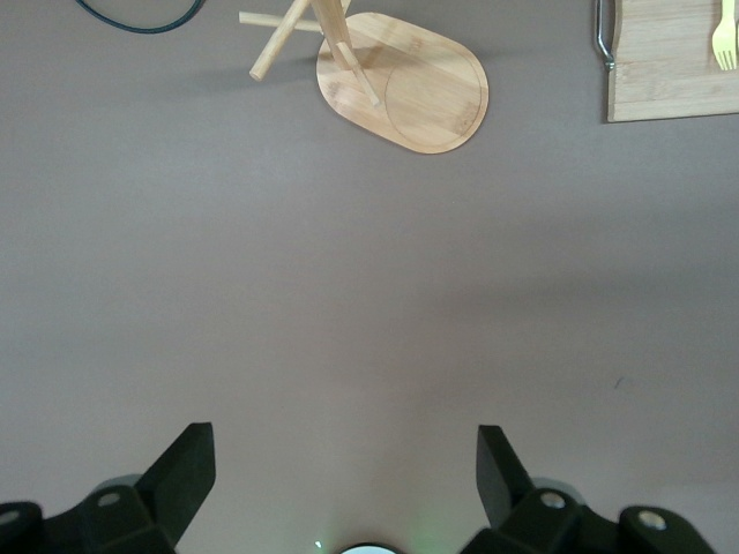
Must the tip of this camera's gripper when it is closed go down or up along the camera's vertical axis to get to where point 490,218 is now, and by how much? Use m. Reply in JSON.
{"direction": "up", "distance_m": 0.146}

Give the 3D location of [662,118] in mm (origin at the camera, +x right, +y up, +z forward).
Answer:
(358, 203, 550)

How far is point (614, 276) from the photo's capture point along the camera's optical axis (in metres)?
0.606

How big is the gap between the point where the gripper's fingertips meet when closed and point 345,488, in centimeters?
58.0

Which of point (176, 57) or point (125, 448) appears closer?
point (176, 57)

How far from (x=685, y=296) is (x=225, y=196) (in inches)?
25.21

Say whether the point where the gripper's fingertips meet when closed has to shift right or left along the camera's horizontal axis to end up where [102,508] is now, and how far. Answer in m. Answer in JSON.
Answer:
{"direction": "left", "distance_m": 0.051}

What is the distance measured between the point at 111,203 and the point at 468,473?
0.641 meters

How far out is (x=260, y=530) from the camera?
704mm

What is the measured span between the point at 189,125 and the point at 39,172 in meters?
0.218

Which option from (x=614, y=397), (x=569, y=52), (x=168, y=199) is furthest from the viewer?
(x=614, y=397)

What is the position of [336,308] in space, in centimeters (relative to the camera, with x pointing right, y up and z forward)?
(-5.1, -3.7, 62.5)

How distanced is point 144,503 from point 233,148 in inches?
21.36

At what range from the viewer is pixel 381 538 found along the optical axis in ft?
2.300

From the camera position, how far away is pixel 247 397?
0.657 metres

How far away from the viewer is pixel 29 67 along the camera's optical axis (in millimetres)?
571

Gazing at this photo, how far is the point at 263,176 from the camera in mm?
591

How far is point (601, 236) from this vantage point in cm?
59.6

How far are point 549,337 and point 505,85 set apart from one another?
1.120 ft

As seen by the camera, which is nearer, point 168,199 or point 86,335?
point 168,199

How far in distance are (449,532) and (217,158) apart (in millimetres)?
652

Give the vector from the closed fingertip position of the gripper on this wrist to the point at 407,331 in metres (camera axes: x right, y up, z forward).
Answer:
(0.058, -0.008, 0.466)

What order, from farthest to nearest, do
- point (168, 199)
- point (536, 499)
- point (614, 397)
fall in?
point (614, 397) → point (168, 199) → point (536, 499)

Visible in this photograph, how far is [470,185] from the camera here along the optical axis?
0.587 metres

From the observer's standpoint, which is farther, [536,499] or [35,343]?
[35,343]

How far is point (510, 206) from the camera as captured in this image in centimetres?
59.1

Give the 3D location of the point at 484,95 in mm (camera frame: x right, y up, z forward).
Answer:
(138, 232, 553)
